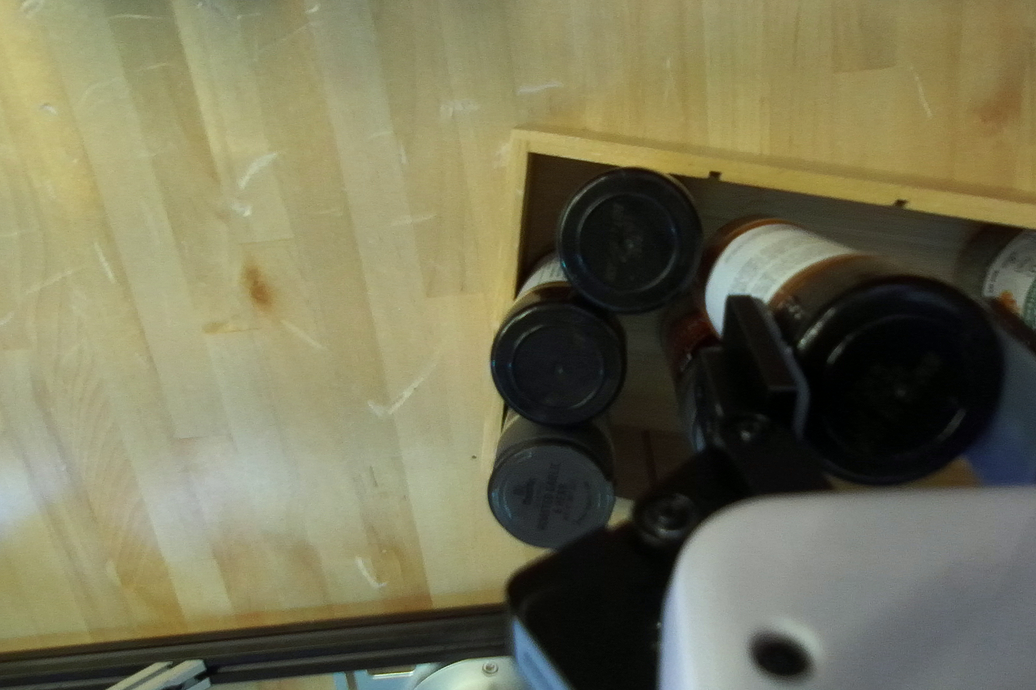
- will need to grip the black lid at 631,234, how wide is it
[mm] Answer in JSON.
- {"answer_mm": 43}
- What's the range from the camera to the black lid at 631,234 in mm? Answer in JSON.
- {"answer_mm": 206}
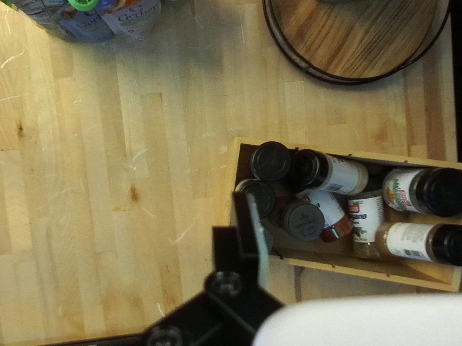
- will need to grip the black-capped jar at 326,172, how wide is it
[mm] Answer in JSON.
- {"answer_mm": 42}
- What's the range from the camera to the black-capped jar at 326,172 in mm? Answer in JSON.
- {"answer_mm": 470}
